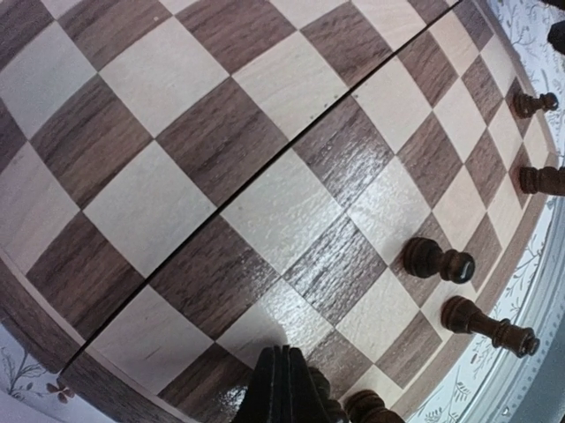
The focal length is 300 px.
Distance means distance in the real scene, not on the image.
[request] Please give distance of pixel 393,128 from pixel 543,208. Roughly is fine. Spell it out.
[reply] One hundred forty-eight millimetres.
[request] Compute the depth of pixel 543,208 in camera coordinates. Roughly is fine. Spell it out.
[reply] One hundred fifty-one millimetres.
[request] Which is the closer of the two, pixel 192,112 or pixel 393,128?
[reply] Pixel 192,112.
